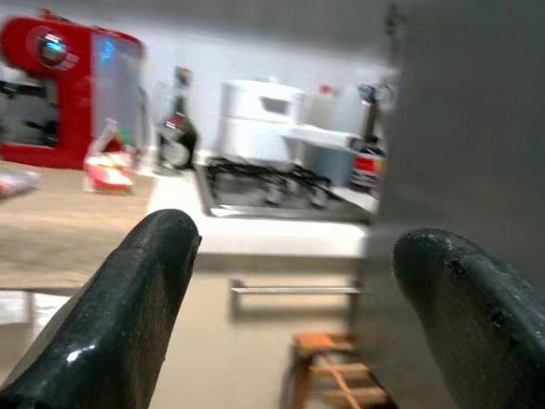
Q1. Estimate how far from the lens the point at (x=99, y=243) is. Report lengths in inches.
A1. 17.0 in

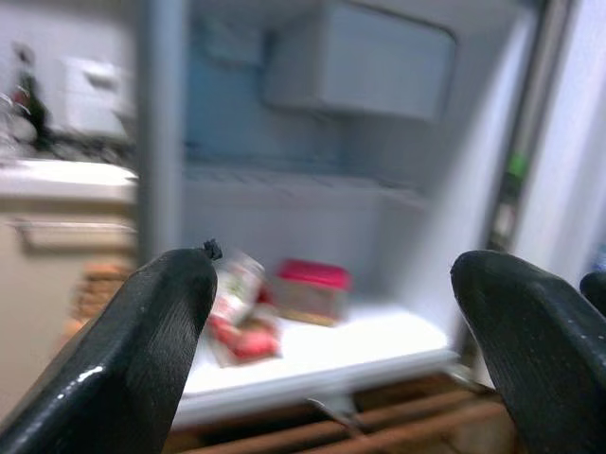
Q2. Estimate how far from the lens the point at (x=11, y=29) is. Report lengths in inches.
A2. 36.1 in

